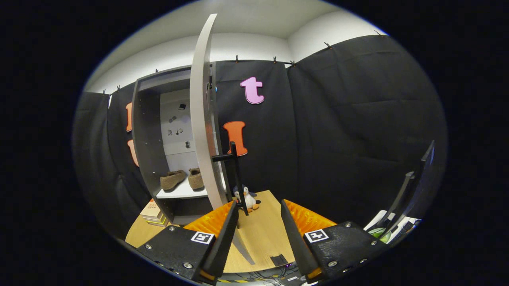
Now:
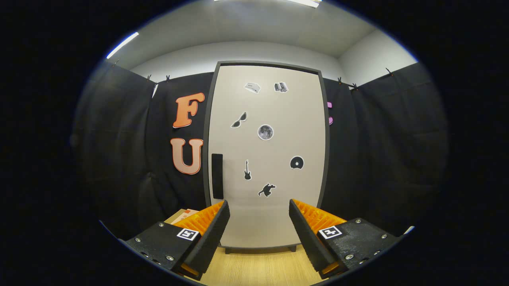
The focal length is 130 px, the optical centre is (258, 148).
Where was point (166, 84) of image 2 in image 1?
[118, 94]
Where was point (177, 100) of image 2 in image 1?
[126, 106]
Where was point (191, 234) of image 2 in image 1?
on the gripper
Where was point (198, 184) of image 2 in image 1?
hidden
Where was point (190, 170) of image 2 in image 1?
hidden
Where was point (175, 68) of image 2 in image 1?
[124, 77]
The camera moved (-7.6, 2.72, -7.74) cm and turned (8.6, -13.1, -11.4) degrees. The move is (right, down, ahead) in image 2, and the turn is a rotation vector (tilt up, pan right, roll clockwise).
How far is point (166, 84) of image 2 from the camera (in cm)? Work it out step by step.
Match in image 1: (118, 94)
Lens distortion: too large to triangulate
Estimated depth ≈ 94.8 cm
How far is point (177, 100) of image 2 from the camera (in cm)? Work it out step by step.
Match in image 1: (126, 106)
Lens distortion: too large to triangulate
Estimated depth ≈ 93.9 cm
